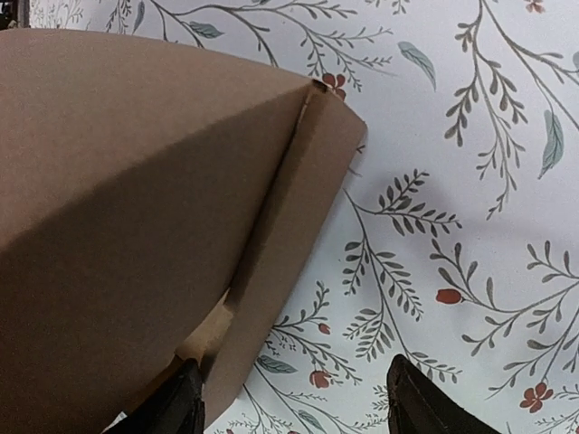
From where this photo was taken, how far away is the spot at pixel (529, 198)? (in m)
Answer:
around 0.097 metres
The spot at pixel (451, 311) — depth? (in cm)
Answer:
around 11.6 centimetres
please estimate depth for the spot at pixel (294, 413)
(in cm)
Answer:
around 15.8 centimetres
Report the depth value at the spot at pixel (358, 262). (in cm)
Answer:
around 13.1 centimetres
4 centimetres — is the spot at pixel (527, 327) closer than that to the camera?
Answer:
no
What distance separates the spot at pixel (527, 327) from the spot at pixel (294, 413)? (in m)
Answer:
around 0.135 metres
